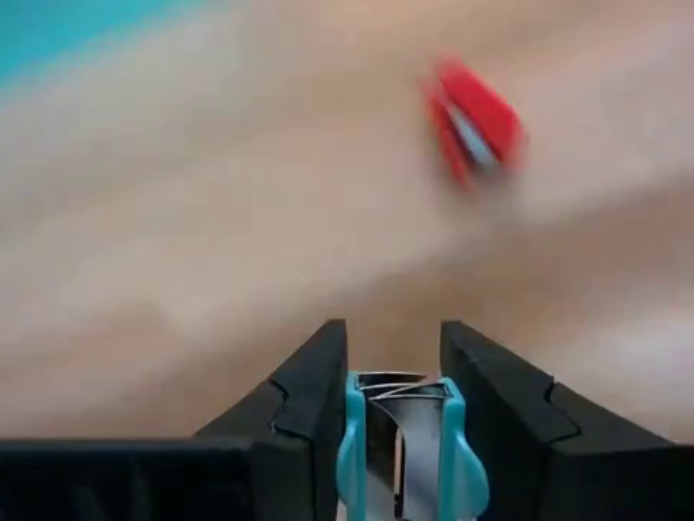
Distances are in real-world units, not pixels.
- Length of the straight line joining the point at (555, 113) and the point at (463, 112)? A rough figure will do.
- 3 centimetres.
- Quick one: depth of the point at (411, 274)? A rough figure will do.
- 16 centimetres.
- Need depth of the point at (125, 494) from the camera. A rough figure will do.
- 4 centimetres.
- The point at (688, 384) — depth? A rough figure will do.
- 14 centimetres.
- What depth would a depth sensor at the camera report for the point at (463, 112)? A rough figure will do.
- 16 centimetres.
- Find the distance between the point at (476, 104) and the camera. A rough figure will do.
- 16 centimetres.
